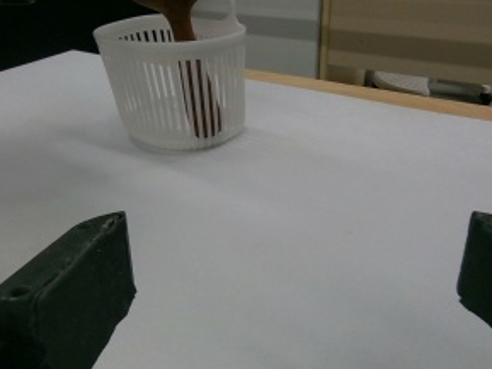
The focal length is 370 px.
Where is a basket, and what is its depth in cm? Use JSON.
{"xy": [176, 80], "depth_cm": 29.5}
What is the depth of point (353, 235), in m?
0.242
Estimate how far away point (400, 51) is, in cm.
133.0
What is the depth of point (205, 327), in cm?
18.9
